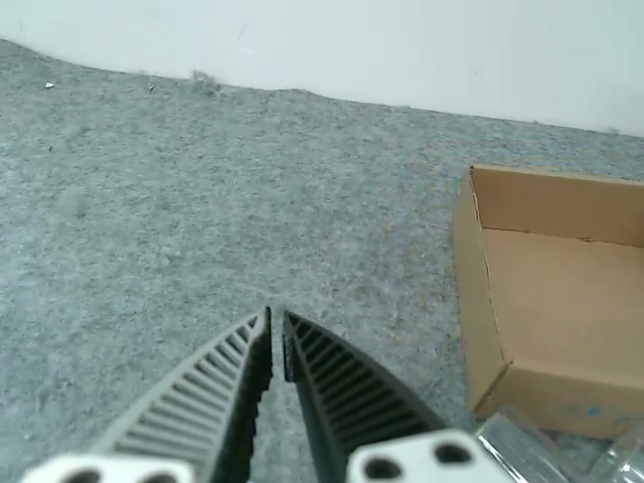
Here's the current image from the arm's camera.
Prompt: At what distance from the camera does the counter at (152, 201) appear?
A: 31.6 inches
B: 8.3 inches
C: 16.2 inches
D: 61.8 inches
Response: C

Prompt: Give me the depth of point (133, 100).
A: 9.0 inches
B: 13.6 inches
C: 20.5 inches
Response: C

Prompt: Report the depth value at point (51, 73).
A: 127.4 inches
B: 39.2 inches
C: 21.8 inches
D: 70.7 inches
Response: C

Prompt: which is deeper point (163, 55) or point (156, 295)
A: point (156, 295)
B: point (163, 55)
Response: B

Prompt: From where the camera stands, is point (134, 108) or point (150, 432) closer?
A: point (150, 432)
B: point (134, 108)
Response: A

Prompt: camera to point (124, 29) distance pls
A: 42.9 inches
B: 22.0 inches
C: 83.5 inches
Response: B

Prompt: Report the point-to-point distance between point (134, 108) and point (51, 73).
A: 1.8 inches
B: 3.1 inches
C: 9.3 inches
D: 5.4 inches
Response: D

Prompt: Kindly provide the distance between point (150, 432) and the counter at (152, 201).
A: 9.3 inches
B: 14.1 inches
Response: B

